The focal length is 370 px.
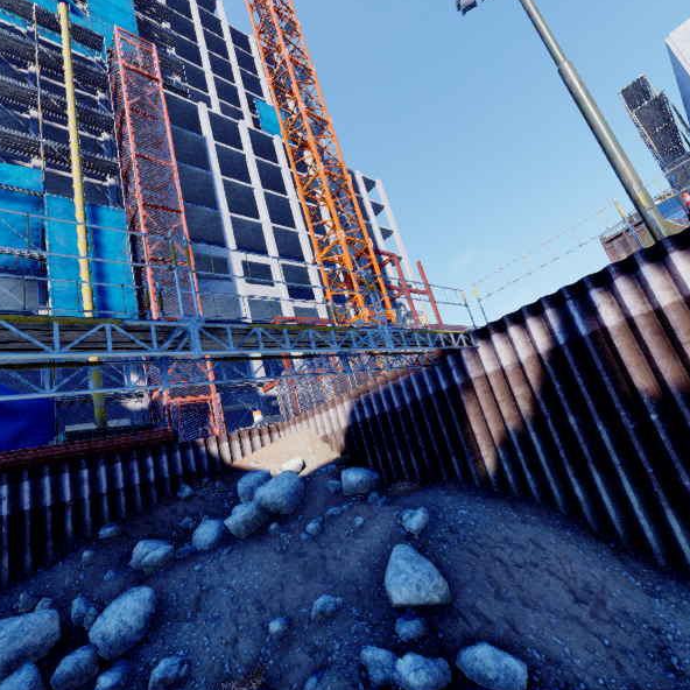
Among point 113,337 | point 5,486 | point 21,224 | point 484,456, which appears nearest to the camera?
point 113,337

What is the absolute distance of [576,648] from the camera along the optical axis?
6220 millimetres

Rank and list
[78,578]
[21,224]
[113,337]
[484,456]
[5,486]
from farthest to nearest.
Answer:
[21,224] > [5,486] > [78,578] > [484,456] > [113,337]

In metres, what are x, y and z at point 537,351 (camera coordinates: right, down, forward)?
(4.79, 0.17, 9.12)

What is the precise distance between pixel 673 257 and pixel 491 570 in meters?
7.29

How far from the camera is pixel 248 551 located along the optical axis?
10.4m

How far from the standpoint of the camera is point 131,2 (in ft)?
124

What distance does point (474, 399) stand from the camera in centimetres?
1049

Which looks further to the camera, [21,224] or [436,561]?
[21,224]

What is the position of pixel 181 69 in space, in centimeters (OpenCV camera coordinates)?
(-1704, -2876, 3964)

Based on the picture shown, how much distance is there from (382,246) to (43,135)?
3162 cm

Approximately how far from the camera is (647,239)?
28.1 feet

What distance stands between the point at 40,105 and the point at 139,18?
2311cm

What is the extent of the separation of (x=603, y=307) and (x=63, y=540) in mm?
16591

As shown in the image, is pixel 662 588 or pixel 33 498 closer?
pixel 662 588

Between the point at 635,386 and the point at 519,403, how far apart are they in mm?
2496

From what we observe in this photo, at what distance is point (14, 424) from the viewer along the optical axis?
55.0ft

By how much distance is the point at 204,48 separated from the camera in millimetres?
45023

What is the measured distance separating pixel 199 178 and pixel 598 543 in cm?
3611

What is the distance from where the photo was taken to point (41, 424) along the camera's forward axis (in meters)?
17.4

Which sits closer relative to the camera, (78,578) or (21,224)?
(78,578)

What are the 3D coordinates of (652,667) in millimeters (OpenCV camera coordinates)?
(5037, 5284, 5940)

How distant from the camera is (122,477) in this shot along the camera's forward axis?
1348cm
